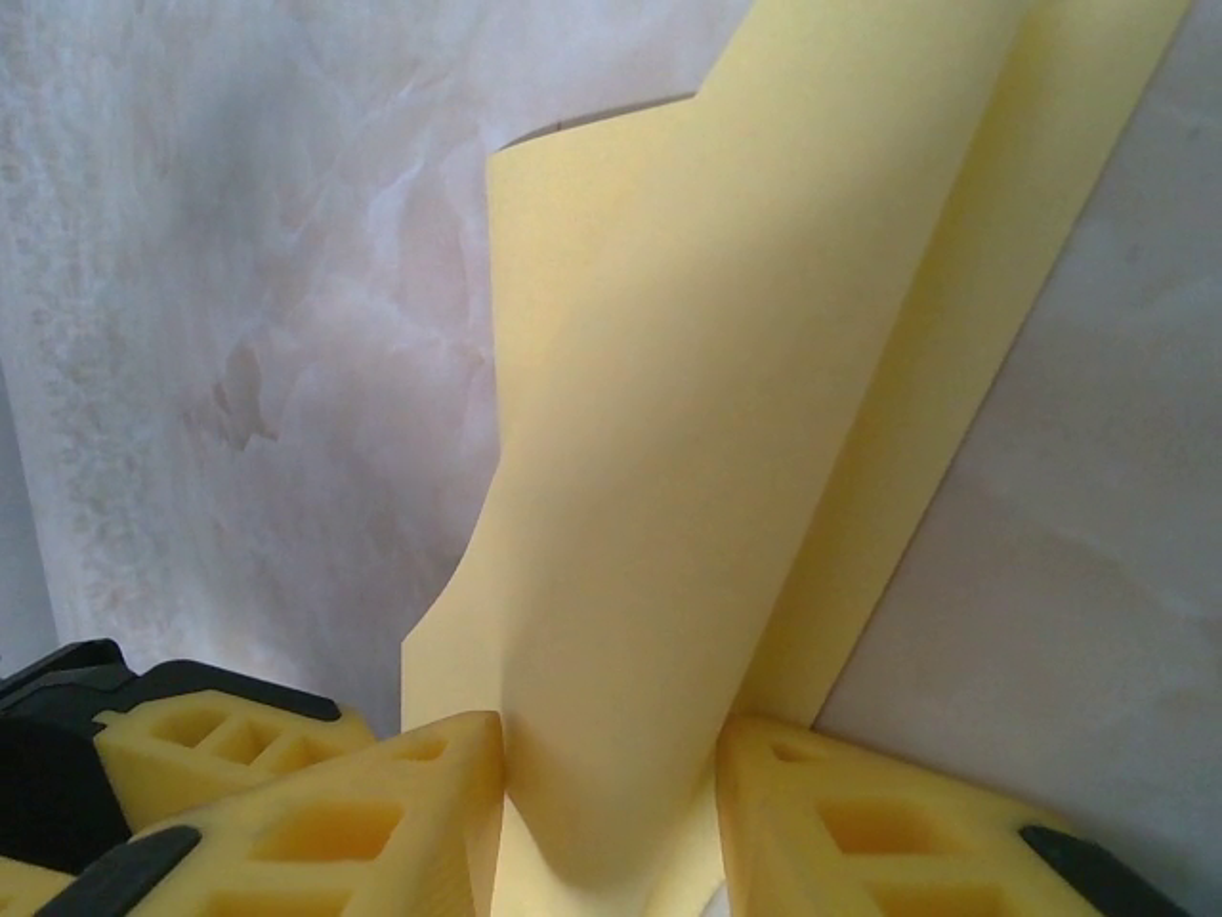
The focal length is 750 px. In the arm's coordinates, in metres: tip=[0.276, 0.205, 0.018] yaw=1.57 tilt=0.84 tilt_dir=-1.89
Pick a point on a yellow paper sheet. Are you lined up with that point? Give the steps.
Yellow paper sheet: pixel (587, 640)
Going straight down, the gripper lands at: (616, 750)
Gap right in the image ≈ -0.005 m
Gap up in the image ≈ 0.013 m
Image right, in the arm's axes = (cos(yaw), sin(yaw)) = (cos(1.57), sin(1.57)) = (0.001, 1.000)
Image up, in the arm's axes = (-sin(yaw), cos(yaw)) = (-1.000, 0.001)
Move = gap right * image right + gap up * image up = -0.005 * (0.001, 1.000) + 0.013 * (-1.000, 0.001) = (-0.013, -0.005) m
Goal = tip + move = (0.276, 0.205) + (-0.013, -0.005) = (0.263, 0.200) m
Length of the move = sqrt((-0.013)^2 + (-0.005)^2) = 0.014 m
Lined up (within 0.02 m)? 0.014 < 0.02, so yes
